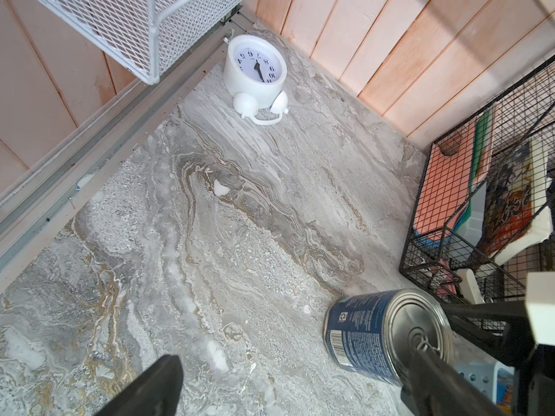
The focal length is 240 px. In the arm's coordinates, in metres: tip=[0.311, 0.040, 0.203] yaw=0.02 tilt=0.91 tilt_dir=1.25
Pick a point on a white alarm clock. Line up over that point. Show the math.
White alarm clock: pixel (256, 68)
Spot straight below the gripper: (226, 338)
Error right in the picture ≈ 0.004 m
Error up in the picture ≈ 0.334 m
Picture right, in the arm's axes = (cos(yaw), sin(yaw)) = (cos(0.02), sin(0.02)) = (1.000, 0.020)
Picture up, in the arm's axes = (-sin(yaw), cos(yaw)) = (-0.020, 1.000)
Move = error right · picture right + error up · picture up = 0.004 · (1.000, 0.020) + 0.334 · (-0.020, 1.000) = (-0.003, 0.334) m
New position = tip + move = (0.311, 0.040) + (-0.003, 0.334) = (0.308, 0.374) m
Distance to move = √((-0.003)² + 0.334²) = 0.334 m
Lined up before moving (within 0.02 m)? 0.334 ≥ 0.02, so no
